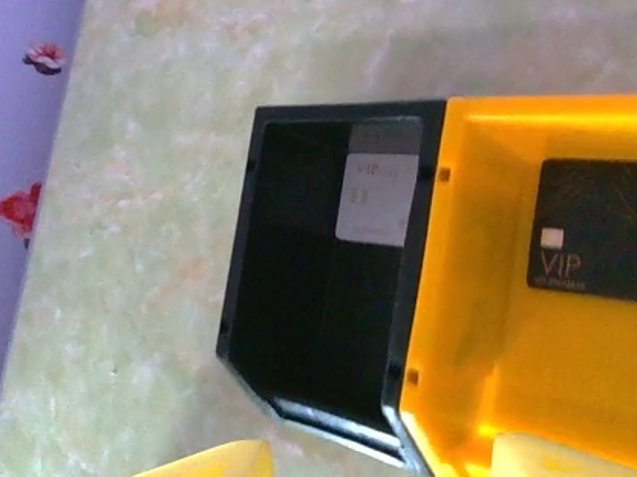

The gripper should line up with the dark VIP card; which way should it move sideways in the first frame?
right
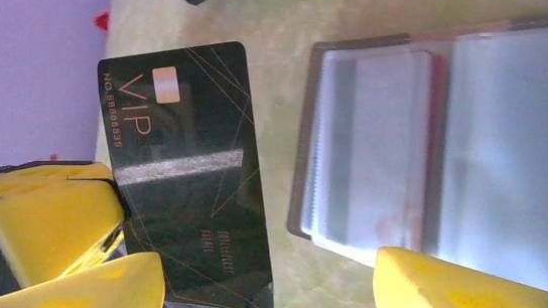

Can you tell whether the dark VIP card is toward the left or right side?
left
